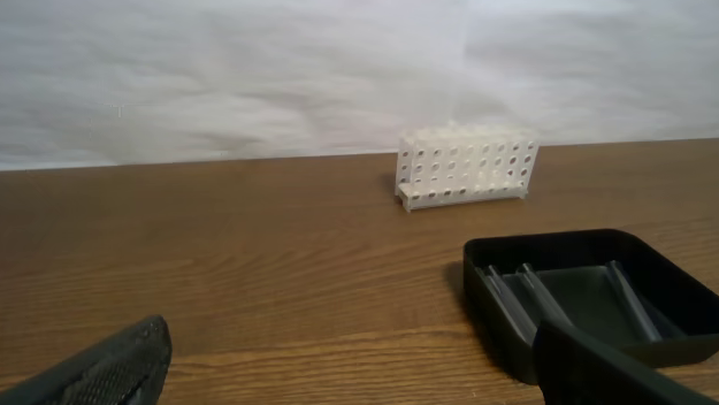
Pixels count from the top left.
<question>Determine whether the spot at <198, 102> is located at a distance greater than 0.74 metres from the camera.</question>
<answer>No.</answer>
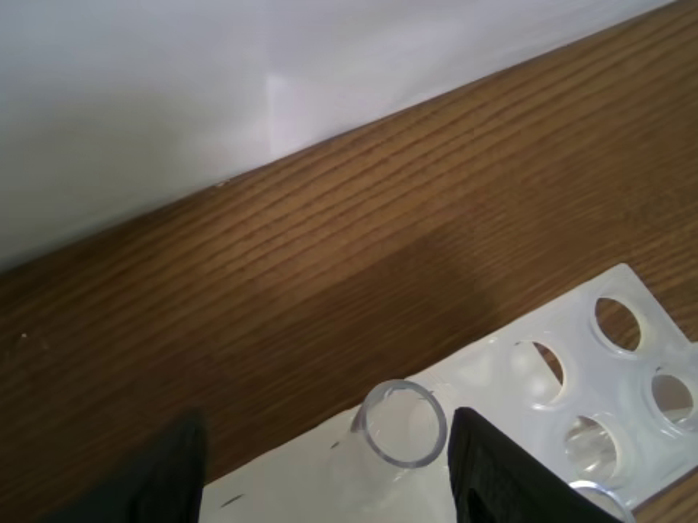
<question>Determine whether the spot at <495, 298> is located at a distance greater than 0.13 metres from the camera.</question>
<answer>Yes.</answer>
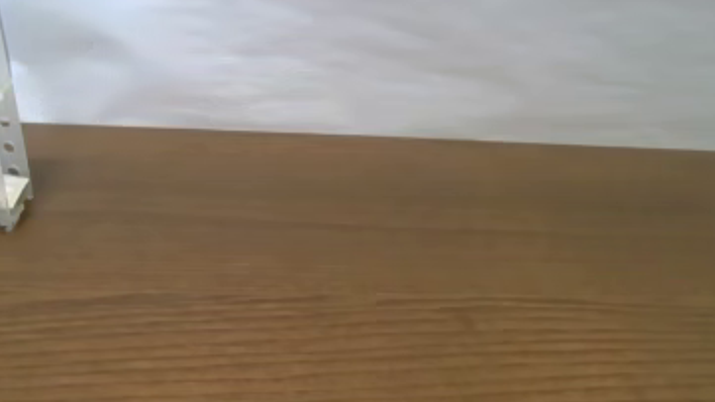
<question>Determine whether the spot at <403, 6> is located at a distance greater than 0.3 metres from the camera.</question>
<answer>Yes.</answer>
